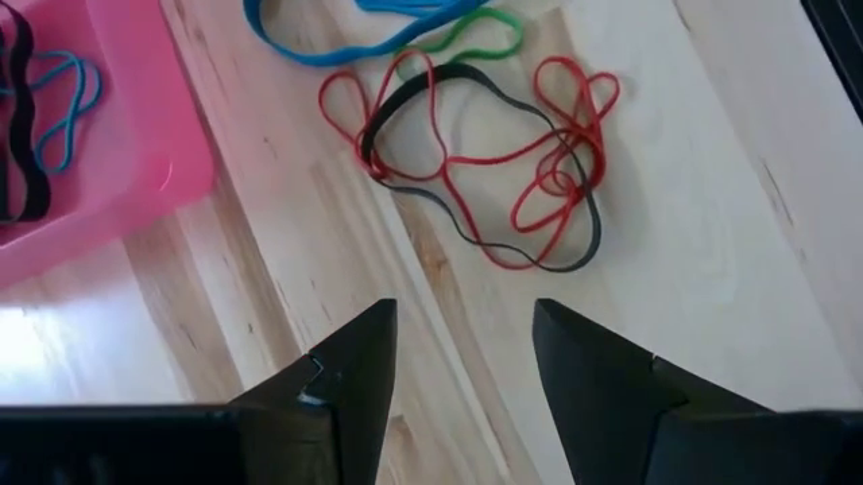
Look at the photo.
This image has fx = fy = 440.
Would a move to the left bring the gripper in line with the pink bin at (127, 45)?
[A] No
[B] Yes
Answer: B
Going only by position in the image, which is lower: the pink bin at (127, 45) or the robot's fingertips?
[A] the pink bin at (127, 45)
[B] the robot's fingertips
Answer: B
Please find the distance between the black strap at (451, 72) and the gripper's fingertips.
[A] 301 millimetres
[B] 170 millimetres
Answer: B
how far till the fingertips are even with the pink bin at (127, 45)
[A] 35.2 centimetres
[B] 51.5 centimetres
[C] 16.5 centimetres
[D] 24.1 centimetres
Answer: C
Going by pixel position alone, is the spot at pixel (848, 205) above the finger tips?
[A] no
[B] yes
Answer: B
